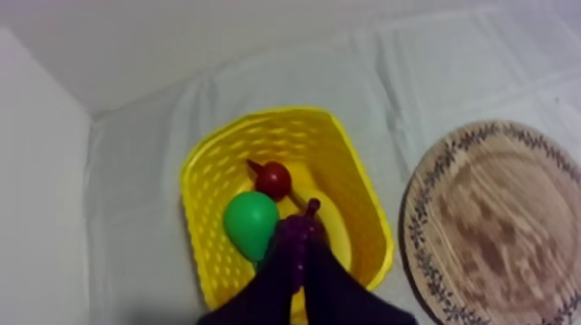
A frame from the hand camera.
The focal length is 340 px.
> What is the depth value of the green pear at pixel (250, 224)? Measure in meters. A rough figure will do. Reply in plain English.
Relative to the camera, the green pear at pixel (250, 224) sits at a depth of 0.38 m.
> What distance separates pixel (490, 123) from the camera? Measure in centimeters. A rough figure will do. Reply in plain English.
In this image, the depth of pixel (490, 123) is roughly 44 cm.
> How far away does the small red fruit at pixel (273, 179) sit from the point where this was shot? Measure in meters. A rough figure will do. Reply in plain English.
The small red fruit at pixel (273, 179) lies at roughly 0.43 m from the camera.
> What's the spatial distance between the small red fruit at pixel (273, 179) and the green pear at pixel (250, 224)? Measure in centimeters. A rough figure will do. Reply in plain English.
The small red fruit at pixel (273, 179) and the green pear at pixel (250, 224) are 7 cm apart.
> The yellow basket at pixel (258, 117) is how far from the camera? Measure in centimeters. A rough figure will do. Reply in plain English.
Seen from the camera, the yellow basket at pixel (258, 117) lies at a depth of 39 cm.
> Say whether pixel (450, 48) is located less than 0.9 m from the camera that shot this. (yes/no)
yes
